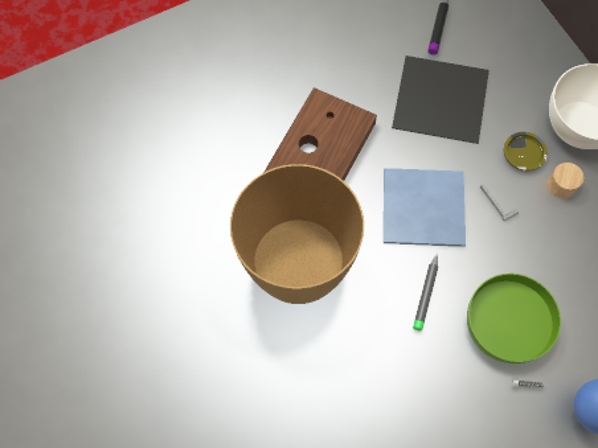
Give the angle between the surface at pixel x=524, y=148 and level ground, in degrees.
0
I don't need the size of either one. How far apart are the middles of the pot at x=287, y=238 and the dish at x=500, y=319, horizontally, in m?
0.240
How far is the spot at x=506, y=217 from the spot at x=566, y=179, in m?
0.080
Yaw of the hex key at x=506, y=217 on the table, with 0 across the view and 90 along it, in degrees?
60
